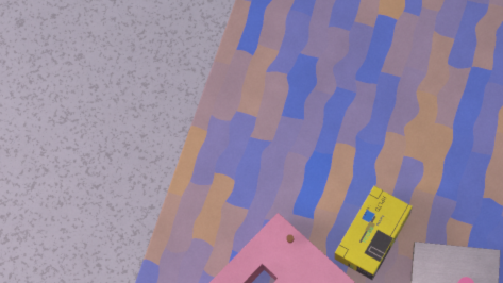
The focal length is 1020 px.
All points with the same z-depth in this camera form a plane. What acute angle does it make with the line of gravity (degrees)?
70
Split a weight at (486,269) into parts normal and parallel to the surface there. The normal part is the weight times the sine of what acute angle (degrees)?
90
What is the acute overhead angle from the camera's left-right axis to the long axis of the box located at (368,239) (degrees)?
59
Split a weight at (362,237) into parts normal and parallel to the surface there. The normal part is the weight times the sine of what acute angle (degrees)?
90
